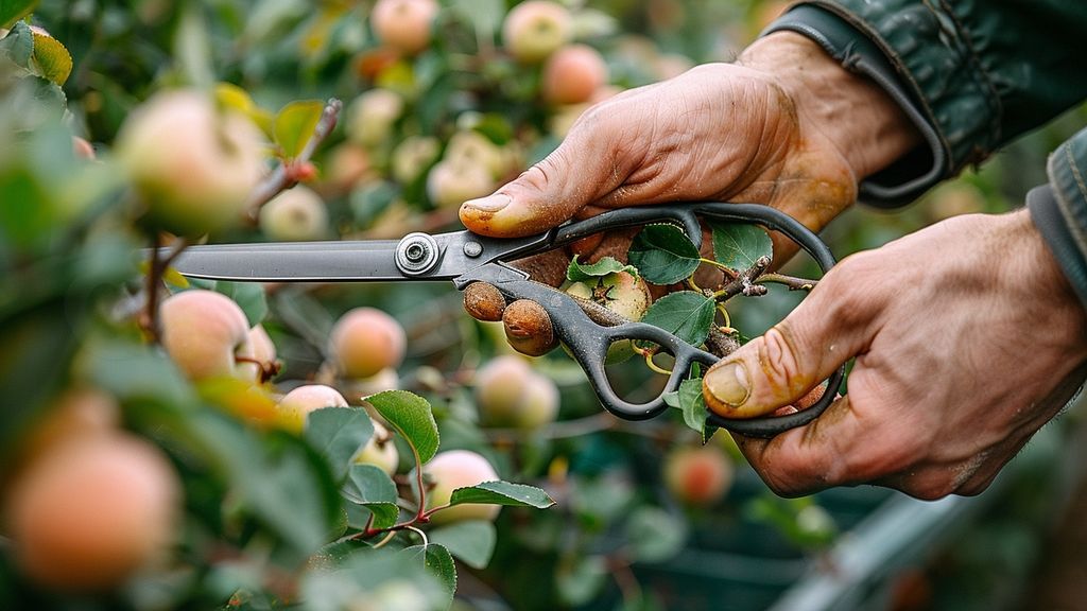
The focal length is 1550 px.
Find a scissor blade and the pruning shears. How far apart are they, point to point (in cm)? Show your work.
Scissor blade: at (292, 262), depth: about 58.2 cm
Pruning shears: at (516, 284), depth: about 59.1 cm
Offset in the image plane: about 8.4 cm
Depth offset = 59.1 - 58.2 = 0.9 cm
Total distance = sqrt(offset in the image plane^2 + depth offset^2) = sqrt(8.4^2 + 0.9^2) = 8.4 cm
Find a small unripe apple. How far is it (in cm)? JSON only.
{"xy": [93, 511], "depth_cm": 35.9}
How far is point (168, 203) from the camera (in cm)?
38.9
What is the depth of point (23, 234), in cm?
36.8
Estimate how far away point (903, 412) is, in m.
0.578
